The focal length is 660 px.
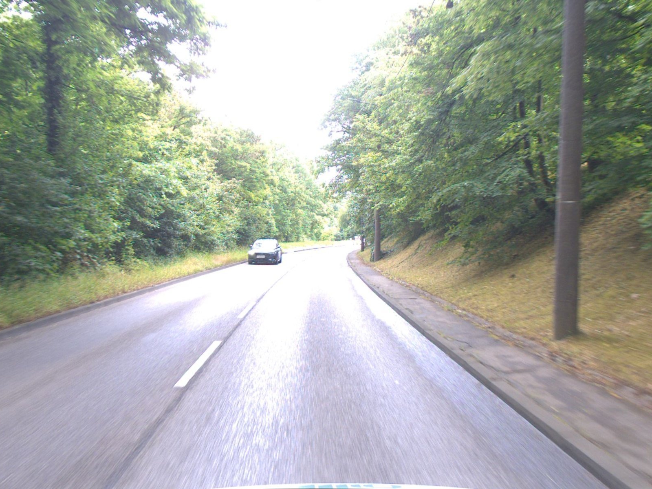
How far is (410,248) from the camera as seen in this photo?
33717mm

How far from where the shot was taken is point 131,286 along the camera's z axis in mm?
17929

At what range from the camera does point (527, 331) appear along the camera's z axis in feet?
32.5

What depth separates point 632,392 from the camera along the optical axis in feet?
21.0

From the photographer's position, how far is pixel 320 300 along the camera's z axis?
16.8 meters

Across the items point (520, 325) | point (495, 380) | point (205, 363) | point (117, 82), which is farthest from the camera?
point (117, 82)

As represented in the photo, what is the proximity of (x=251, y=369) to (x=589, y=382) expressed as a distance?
374cm

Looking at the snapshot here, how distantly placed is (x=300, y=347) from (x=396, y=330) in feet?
8.28

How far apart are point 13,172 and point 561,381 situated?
11.2 metres

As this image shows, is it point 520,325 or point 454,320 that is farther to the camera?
point 454,320

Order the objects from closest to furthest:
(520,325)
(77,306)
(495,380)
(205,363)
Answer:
(495,380)
(205,363)
(520,325)
(77,306)

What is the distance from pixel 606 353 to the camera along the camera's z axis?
25.1ft

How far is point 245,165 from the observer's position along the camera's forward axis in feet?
168

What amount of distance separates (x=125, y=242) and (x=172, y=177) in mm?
3472

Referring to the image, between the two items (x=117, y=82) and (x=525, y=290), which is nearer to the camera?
(x=525, y=290)

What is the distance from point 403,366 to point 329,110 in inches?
1762

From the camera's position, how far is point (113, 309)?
555 inches

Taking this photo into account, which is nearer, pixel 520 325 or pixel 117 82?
pixel 520 325

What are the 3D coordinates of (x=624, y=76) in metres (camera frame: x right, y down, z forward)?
(5.30, -2.85, 11.78)

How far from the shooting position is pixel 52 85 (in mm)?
19860

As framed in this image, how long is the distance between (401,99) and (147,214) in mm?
10773

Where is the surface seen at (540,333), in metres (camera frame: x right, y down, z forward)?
(3.13, 1.23, 9.62)

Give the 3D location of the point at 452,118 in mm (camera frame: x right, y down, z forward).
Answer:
(3708, -3529, 19390)
